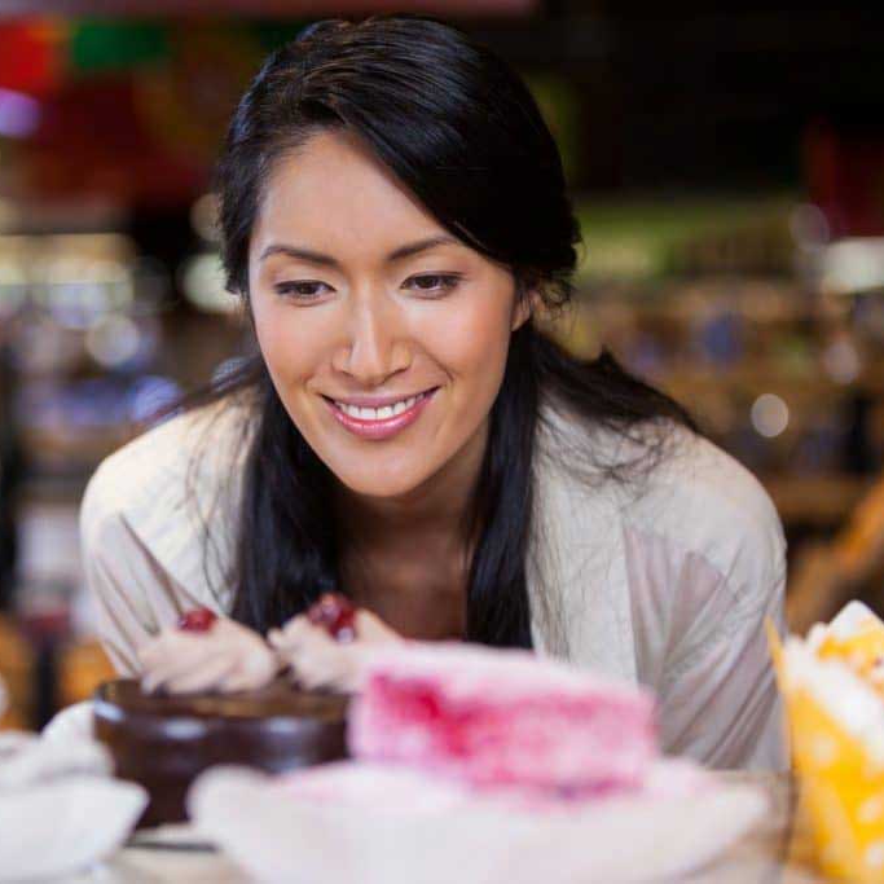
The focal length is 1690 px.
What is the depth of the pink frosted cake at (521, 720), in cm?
108.5
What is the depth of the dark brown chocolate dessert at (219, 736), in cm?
127.1
